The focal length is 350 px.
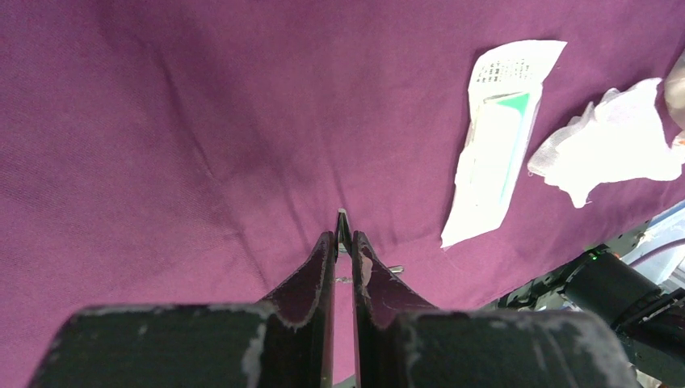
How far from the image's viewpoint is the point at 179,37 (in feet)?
0.362

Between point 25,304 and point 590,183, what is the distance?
0.977 ft

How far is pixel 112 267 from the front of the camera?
146 millimetres

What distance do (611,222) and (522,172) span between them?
18.7cm

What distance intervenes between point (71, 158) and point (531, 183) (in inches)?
10.10

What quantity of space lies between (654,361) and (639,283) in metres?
0.069

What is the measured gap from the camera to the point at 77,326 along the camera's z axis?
3.4 centimetres

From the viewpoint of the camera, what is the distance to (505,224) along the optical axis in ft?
0.858

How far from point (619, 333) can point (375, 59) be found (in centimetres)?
33.0

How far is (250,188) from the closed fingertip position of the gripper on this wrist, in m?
0.046

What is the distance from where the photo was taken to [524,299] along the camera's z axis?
1.158ft

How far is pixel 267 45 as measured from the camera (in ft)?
0.403

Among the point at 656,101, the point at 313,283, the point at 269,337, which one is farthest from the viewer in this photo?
the point at 656,101

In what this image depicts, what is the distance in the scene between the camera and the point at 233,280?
179 mm

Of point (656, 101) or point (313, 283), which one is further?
point (656, 101)

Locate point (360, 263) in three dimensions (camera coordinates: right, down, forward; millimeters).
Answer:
(4, 21, 104)

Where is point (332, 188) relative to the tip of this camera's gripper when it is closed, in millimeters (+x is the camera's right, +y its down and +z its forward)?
(-6, -22, 23)

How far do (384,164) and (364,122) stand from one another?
0.028 m

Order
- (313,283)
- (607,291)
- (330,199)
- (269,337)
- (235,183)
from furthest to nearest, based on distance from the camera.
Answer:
1. (607,291)
2. (330,199)
3. (235,183)
4. (313,283)
5. (269,337)

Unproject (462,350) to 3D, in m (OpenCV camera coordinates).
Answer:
(0.010, 0.014, 0.031)

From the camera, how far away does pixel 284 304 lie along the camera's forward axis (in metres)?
0.075

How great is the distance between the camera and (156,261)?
0.153 m

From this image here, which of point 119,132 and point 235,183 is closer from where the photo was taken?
point 119,132

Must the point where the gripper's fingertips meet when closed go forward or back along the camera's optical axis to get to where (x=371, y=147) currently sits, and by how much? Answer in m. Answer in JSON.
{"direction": "forward", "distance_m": 0.019}

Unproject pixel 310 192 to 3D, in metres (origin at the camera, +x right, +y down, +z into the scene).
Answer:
(-0.018, -0.001, 0.169)

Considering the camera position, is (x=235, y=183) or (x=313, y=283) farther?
(x=235, y=183)

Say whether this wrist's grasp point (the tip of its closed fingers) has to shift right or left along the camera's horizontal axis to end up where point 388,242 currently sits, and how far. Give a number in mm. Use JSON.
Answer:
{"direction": "right", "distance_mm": 27}
